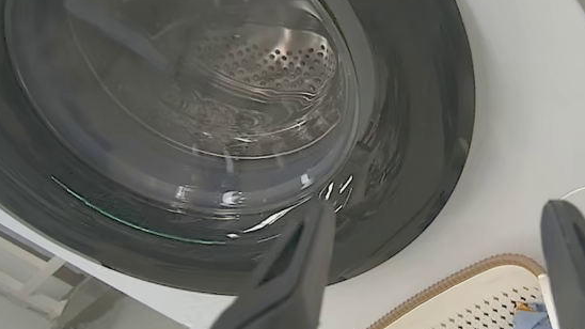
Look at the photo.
I'd like the distance from the camera to the surface at column 534, row 65. Use millimetres.
approx. 399 millimeters

Which one is less deep in the scene, the surface at column 497, row 298 or the surface at column 154, row 327?
the surface at column 497, row 298

Give me the depth of the surface at column 461, row 203. Use millimetres.
approx. 505 millimeters

Estimate the depth separation of the surface at column 484, row 268 relative to the surface at column 426, row 50. Use millimetres.
approx. 146 millimeters

Please tell me the depth of the surface at column 526, row 288 as seen from the camera. Use millimetres.
approx. 501 millimeters

